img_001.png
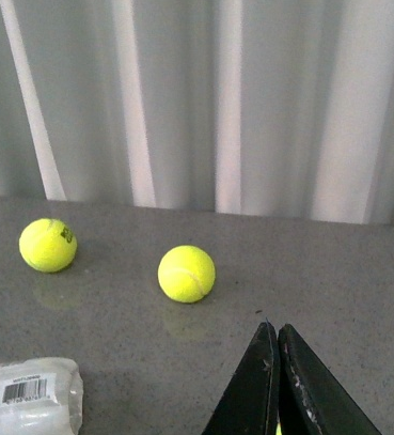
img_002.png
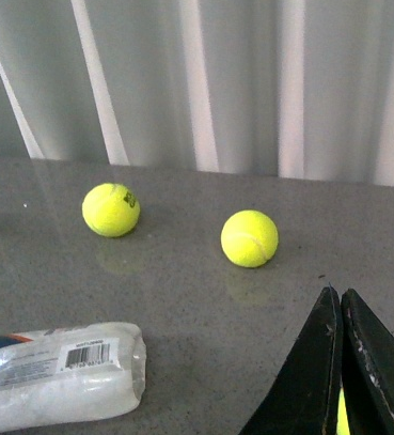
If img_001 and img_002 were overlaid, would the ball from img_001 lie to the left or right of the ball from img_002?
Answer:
left
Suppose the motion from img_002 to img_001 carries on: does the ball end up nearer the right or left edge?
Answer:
left
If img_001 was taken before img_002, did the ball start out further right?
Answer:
no
